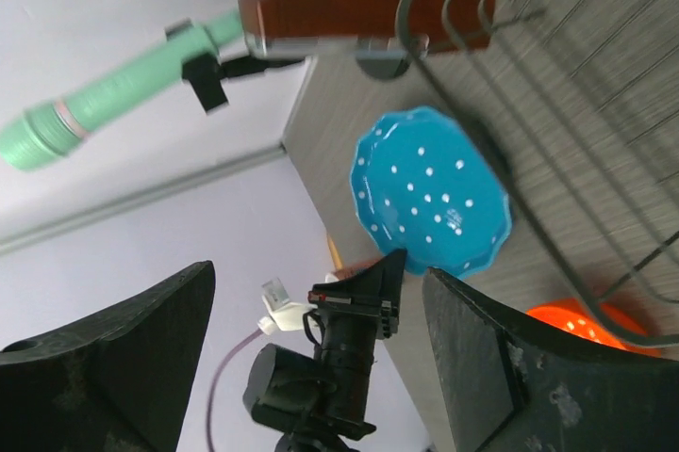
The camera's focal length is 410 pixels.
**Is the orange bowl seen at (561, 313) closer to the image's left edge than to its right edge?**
no

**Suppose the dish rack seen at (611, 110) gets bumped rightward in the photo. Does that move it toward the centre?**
no

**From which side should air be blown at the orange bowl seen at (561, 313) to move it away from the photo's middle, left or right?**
left

